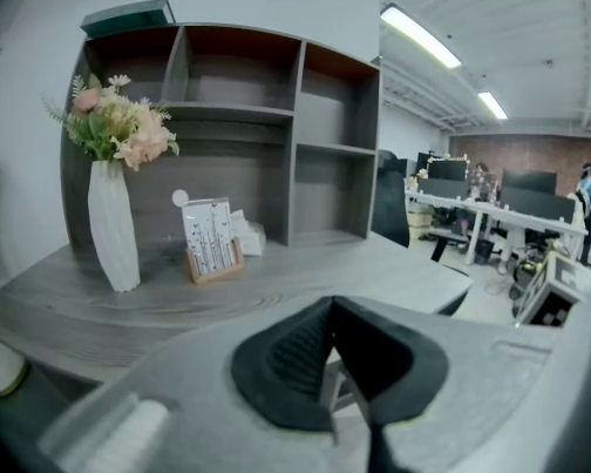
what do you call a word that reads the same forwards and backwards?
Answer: it's called a palindrome.
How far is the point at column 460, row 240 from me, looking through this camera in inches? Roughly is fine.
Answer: 28in.
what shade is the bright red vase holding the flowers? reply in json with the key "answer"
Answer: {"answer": "the vase isn't red, it's white"}
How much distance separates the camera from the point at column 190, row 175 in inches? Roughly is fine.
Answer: 18in.
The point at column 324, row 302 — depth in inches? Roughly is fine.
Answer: 4in.
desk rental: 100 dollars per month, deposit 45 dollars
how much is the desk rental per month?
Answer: the desk rental is 100 dollars per month.
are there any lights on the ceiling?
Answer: yes, there are
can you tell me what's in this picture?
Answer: a gripper is in front of a grey wooden desk with shelves, a vase of flowers and a small card on a stand, with an office area in the background.
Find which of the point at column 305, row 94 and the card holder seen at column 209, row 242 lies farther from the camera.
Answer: The point at column 305, row 94.
